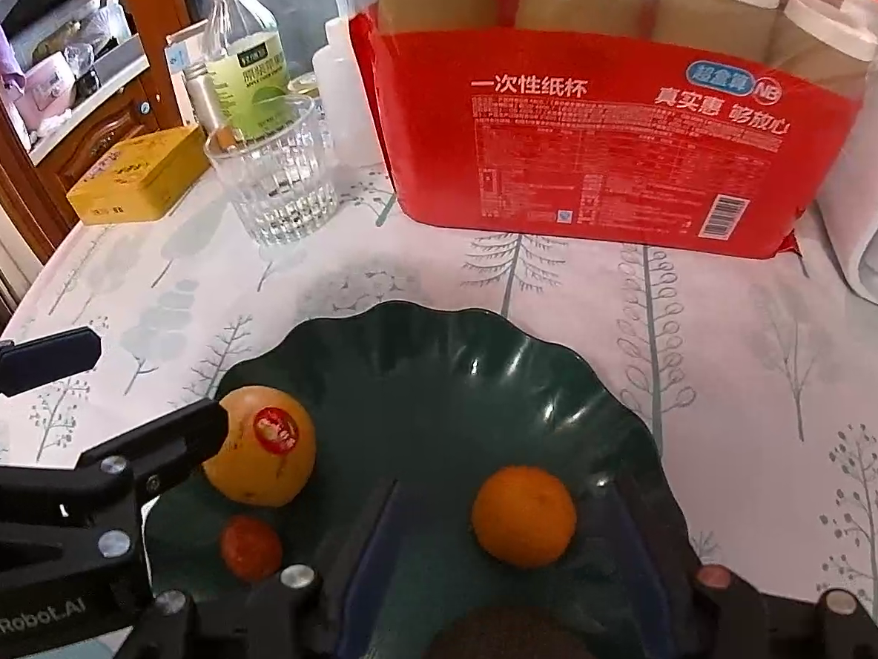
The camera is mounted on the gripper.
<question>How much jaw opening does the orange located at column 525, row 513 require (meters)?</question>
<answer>roughly 0.040 m</answer>
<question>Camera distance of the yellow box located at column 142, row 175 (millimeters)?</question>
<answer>Close to 291 mm.</answer>
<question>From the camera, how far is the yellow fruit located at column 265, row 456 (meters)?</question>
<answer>It's about 0.156 m away.</answer>
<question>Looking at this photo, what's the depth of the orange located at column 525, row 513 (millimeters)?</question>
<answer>159 mm or so.</answer>
